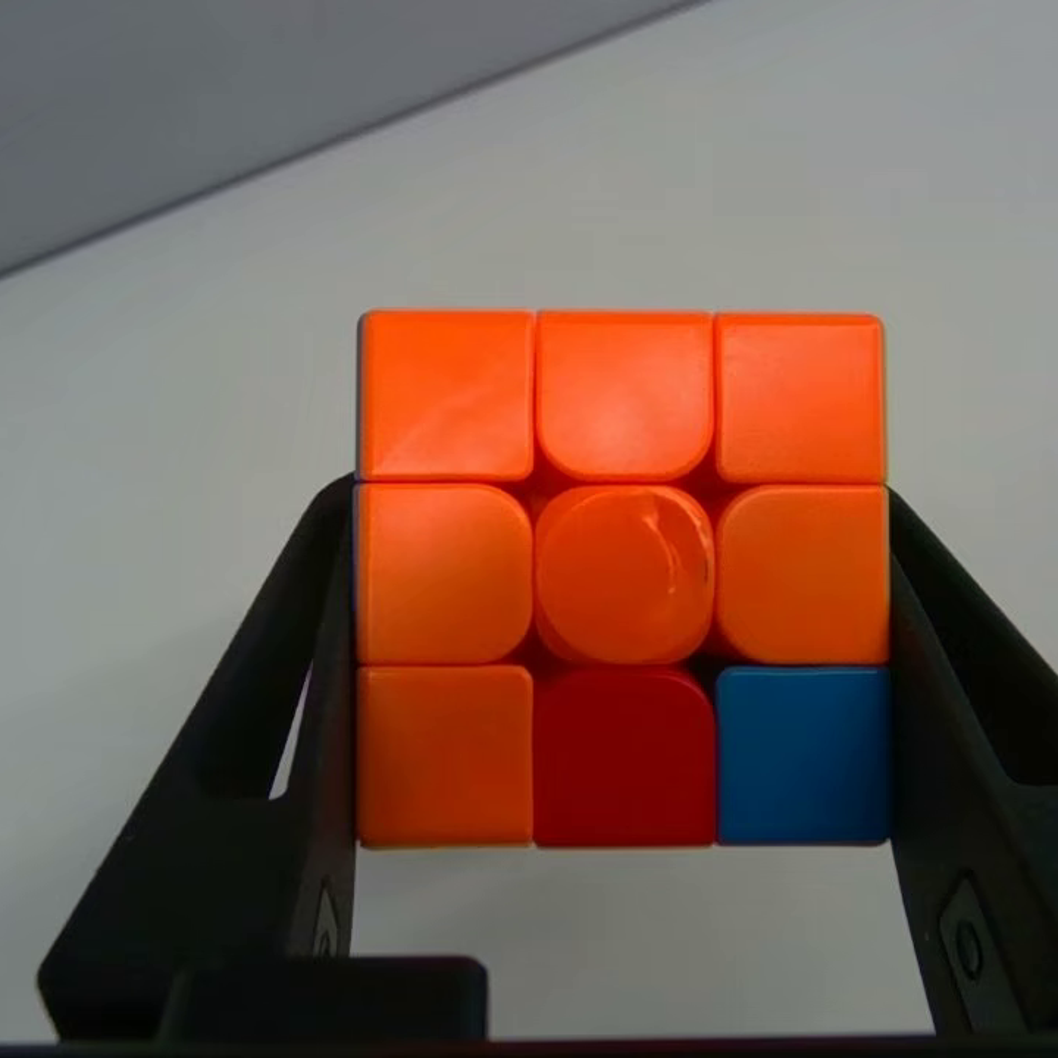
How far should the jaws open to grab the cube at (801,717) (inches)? A grasp on the cube at (801,717) requires a jaw opening of about 0.7 inches.
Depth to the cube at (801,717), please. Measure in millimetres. The cube at (801,717) sits 102 millimetres from the camera.
